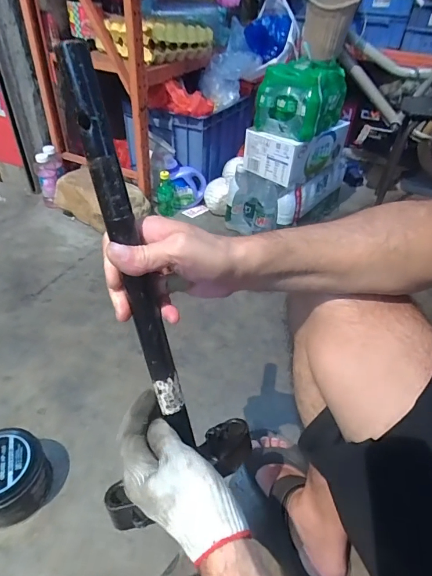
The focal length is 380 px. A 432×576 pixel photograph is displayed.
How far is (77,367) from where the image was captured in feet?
2.86

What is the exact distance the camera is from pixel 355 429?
39.1cm

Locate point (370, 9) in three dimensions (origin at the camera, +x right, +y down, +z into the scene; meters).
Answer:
(0.728, -1.315, 1.780)

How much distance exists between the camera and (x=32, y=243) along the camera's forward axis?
127.0cm

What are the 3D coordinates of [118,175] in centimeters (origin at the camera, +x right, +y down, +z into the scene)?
(-7.3, -8.3, 28.0)

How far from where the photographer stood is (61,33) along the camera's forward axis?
131.6 centimetres

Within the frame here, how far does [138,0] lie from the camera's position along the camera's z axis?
107.1 cm

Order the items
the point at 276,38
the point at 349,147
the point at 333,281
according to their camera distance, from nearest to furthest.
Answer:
the point at 333,281 → the point at 276,38 → the point at 349,147

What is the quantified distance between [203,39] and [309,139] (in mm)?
628

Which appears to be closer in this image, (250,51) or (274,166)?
(274,166)

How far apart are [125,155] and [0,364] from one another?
130.4 cm

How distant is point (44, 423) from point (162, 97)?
1.15m

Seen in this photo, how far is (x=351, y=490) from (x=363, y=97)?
77.12 inches

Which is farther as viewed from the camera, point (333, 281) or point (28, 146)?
point (28, 146)

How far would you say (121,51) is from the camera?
1.34 meters

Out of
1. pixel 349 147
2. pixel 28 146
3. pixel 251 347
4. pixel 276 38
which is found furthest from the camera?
pixel 349 147

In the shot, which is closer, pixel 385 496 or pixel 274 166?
pixel 385 496

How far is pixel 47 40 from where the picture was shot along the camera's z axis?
1.31 metres

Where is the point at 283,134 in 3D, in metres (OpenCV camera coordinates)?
(0.195, -0.445, 1.093)

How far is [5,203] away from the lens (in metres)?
1.54

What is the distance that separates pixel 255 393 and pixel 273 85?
0.84 metres

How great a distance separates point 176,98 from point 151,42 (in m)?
0.18

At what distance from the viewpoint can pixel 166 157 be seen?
1.43 metres
